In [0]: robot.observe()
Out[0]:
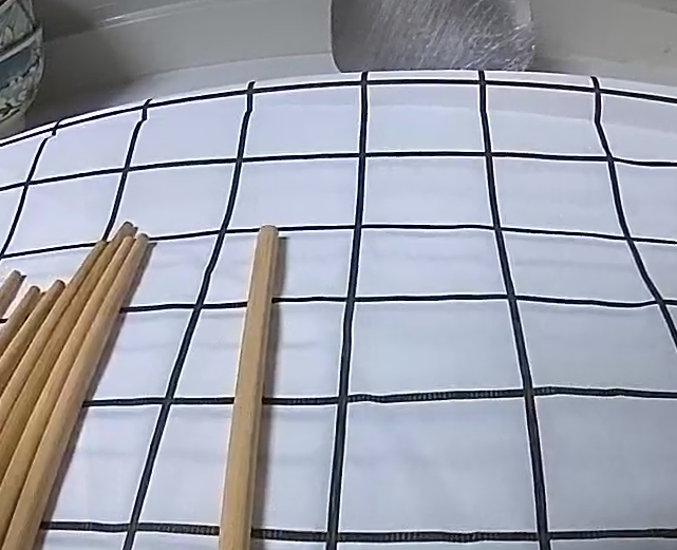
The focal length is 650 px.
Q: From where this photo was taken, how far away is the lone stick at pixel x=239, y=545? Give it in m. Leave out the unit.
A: 0.133
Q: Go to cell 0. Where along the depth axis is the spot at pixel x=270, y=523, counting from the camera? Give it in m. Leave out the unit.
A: 0.138
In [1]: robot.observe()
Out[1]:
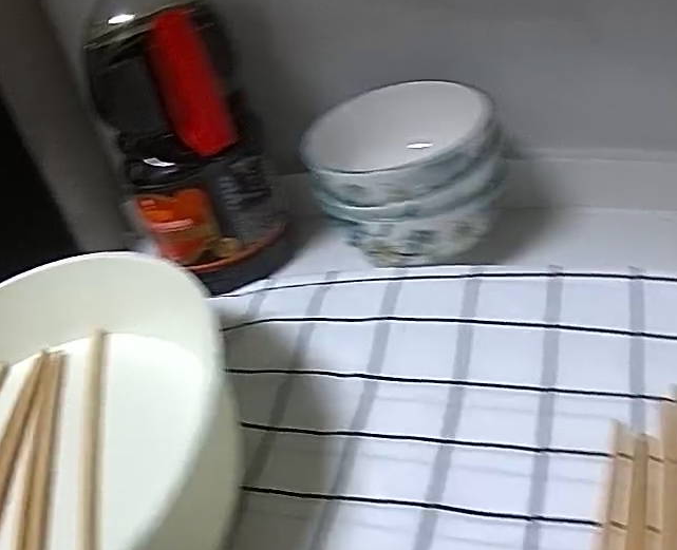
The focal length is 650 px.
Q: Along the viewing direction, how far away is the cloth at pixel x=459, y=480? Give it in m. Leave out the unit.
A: 0.290
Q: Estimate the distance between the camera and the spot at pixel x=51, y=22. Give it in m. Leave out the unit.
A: 0.476
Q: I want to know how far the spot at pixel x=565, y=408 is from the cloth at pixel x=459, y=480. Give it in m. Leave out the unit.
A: 0.070
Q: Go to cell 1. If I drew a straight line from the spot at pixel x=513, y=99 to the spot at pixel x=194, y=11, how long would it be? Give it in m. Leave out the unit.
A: 0.222
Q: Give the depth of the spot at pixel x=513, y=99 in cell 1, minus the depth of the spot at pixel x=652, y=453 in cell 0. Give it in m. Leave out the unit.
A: 0.303
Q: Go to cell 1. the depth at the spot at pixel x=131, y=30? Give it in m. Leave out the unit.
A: 0.372
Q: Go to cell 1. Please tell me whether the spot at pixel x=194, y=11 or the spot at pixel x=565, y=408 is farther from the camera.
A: spot at pixel x=194, y=11
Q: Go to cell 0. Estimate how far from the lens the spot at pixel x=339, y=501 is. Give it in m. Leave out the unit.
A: 0.141
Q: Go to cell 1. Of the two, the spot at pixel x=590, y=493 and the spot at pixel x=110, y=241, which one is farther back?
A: spot at pixel x=110, y=241
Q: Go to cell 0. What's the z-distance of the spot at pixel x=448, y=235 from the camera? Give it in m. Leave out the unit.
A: 0.218
